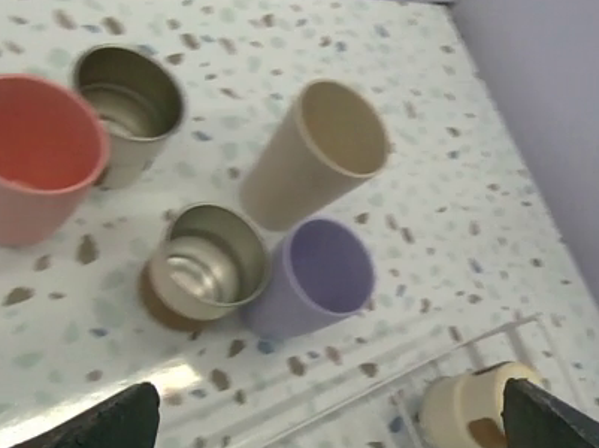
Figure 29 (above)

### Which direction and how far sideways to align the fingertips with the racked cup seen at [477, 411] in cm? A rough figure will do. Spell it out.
right by ten centimetres

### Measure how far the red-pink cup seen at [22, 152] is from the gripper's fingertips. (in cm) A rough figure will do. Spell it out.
thirty-five centimetres

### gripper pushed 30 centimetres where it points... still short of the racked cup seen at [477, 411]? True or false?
false

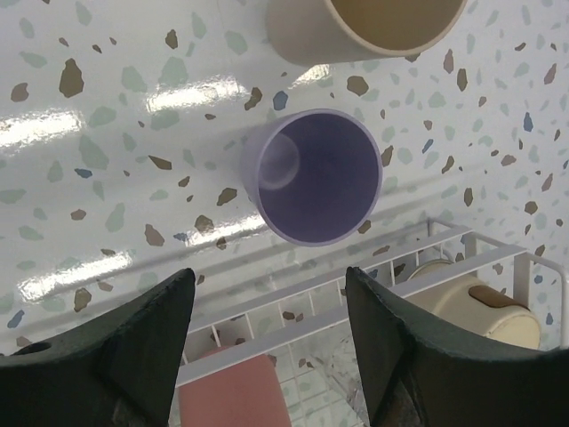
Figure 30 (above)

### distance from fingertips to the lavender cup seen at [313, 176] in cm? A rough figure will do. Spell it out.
fourteen centimetres

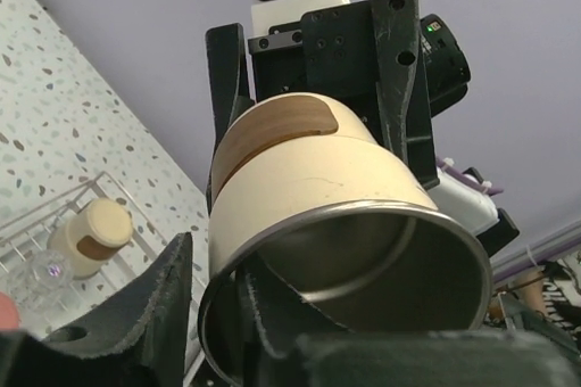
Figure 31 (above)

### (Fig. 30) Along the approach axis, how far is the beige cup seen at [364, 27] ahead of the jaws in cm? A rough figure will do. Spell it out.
eighteen centimetres

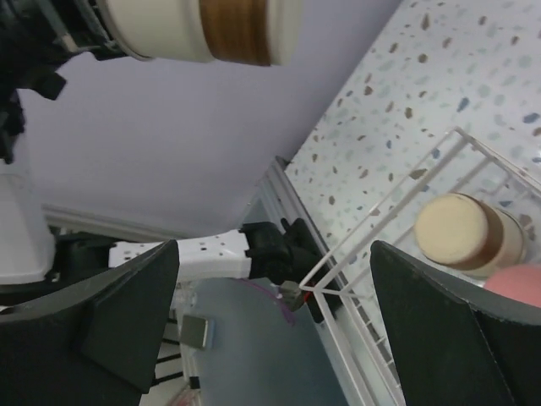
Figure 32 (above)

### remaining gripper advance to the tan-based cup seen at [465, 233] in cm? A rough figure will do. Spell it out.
eight centimetres

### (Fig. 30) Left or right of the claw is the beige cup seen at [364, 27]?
right

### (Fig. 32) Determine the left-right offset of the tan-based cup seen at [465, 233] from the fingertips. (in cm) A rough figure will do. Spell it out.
right by sixteen centimetres

